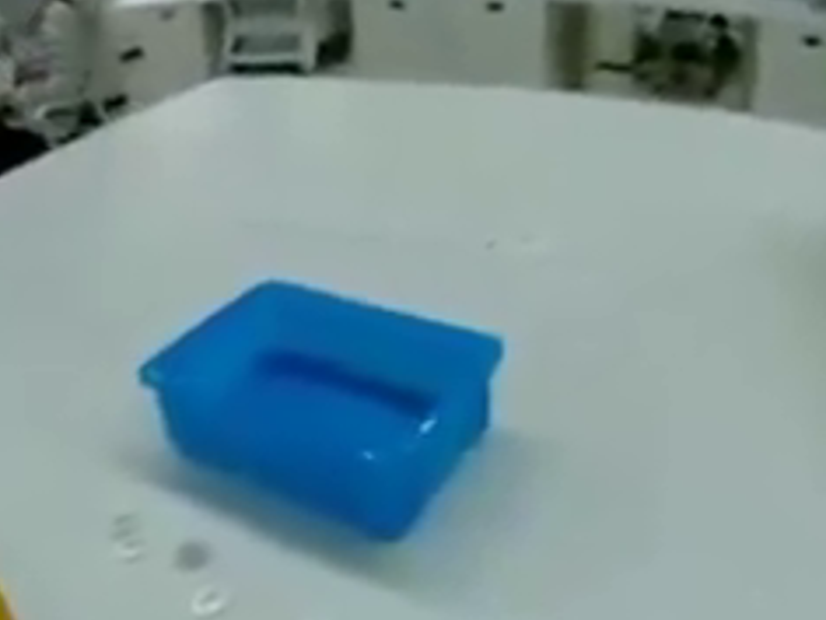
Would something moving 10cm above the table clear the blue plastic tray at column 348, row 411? yes
